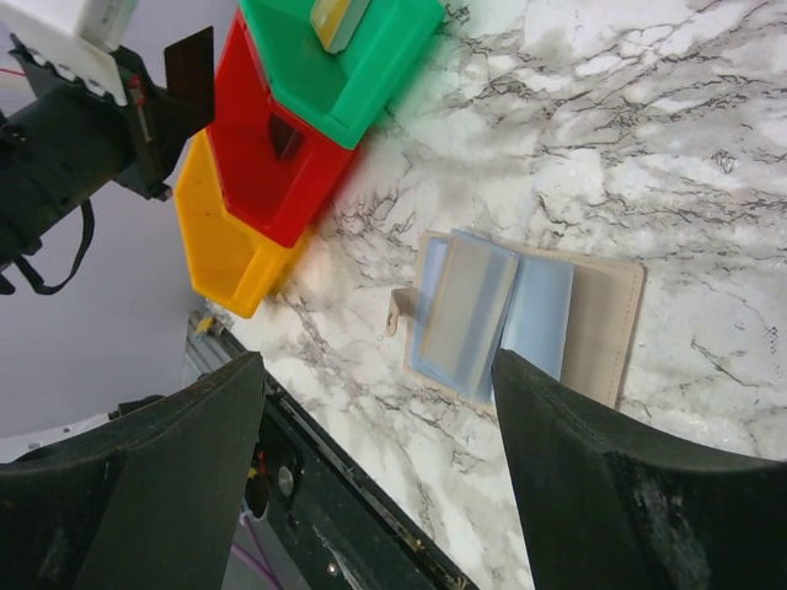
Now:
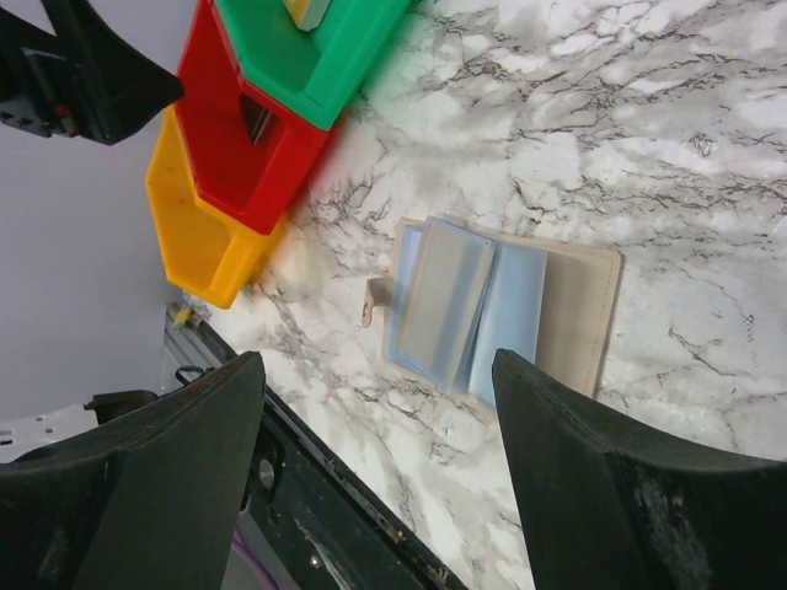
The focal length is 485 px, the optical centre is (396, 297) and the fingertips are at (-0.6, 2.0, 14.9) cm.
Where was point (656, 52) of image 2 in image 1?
[678, 73]
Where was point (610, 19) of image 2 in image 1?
[634, 41]
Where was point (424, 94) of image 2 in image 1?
[450, 111]
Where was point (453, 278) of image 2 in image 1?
[476, 289]
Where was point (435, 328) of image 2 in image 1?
[458, 338]
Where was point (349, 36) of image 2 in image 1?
[378, 58]
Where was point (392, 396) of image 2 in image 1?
[414, 404]
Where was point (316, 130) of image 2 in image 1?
[341, 150]
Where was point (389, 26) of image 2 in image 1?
[416, 48]
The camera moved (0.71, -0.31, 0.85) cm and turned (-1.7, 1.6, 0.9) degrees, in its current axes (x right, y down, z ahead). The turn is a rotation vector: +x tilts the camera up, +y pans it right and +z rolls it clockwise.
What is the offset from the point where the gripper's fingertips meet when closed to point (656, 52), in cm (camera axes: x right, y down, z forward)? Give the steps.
In image 1: (678, 73)
Lens distortion: small
Corrected for the turn = (678, 73) rotated by (1.7, -1.6, -0.9) degrees = (660, 55)
Disparity in x = 660 - 656 = 4 px, too small to triangulate
Depth by eye: about 21.1 cm
Right of the camera: about 11.5 cm
Down from the camera: about -10.9 cm
Offset = (right, down, depth) - fingertips = (11.5, -10.9, 21.1) - (-0.6, 2.0, 14.9) = (12.1, -12.9, 6.2) cm
Between the fingers? no
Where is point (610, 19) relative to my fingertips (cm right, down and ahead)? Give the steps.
In image 1: (634, 41)
Lens distortion: small
Corrected for the turn = (634, 41) rotated by (1.7, -1.6, -0.9) degrees = (617, 22)
Disparity in x = 617 - 610 = 7 px, too small to triangulate
Depth by eye: about 22.6 cm
Right of the camera: about 10.1 cm
Down from the camera: about -13.2 cm
Offset = (right, down, depth) - fingertips = (10.1, -13.2, 22.6) - (-0.6, 2.0, 14.9) = (10.7, -15.2, 7.7) cm
Between the fingers? no
